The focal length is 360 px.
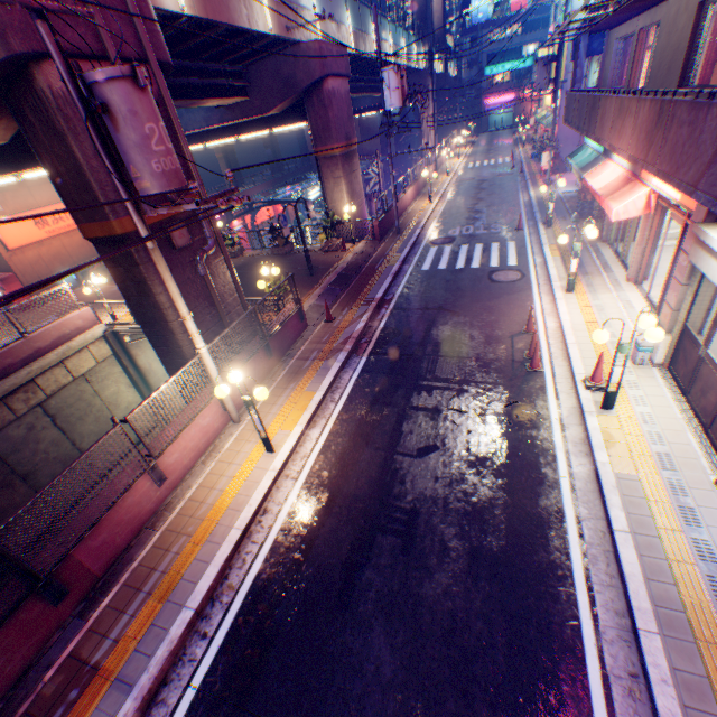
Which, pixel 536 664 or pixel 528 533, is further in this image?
pixel 528 533

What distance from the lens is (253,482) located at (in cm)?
773

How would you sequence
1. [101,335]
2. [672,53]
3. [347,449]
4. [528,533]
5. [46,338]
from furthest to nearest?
[101,335] > [46,338] > [672,53] > [347,449] > [528,533]

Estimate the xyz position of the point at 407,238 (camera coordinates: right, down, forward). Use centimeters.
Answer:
(278, -688, 2047)

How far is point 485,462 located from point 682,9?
11996mm

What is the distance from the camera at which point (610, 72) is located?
1468 centimetres

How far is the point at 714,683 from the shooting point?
4125mm

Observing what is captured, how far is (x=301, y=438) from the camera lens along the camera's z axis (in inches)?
348

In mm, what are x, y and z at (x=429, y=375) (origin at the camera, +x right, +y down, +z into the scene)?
(1997, 487, 10062)

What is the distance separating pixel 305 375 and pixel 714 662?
923 cm

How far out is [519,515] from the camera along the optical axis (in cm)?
636

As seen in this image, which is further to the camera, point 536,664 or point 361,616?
point 361,616

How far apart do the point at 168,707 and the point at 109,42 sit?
1183 centimetres

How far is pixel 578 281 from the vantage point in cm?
1269

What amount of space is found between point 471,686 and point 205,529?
5.09 metres

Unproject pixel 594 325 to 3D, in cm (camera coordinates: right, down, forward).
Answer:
(680, -95, 1034)

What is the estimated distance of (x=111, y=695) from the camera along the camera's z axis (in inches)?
198

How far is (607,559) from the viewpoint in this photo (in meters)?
5.54

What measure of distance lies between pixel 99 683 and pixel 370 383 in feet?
25.0

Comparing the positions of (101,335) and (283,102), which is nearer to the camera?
(101,335)

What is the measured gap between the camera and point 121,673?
5215mm

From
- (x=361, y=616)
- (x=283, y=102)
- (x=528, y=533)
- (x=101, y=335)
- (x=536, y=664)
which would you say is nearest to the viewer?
(x=536, y=664)

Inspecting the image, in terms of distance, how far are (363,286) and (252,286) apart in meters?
5.77
